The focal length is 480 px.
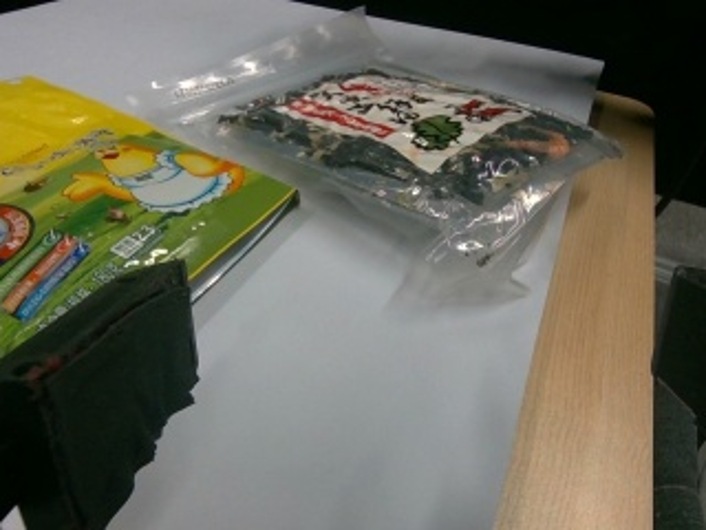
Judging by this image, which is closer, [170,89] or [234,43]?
[170,89]

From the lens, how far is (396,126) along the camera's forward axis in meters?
0.248

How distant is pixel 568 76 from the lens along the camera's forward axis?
389 mm

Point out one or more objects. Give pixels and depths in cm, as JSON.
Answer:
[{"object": "yellow pouch", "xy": [54, 208], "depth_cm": 19.5}, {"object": "seaweed packet", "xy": [409, 142], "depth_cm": 23.7}]

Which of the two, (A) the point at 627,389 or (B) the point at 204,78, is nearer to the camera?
(A) the point at 627,389

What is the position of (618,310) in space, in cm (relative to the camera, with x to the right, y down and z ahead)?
(12.0, 2.1, 20.9)

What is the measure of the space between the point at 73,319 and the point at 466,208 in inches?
6.71

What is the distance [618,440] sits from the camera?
16.4 centimetres

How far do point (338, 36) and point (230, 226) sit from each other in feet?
0.921

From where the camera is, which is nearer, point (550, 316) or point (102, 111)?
point (550, 316)

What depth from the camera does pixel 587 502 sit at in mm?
148

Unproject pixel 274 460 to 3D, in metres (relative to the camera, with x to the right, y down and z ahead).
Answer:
(-0.023, 0.058, 0.144)

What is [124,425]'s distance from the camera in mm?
69

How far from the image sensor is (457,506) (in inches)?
5.32

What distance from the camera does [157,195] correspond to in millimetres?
206

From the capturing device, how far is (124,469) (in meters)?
0.070

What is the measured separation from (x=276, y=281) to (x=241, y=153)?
4.17 inches
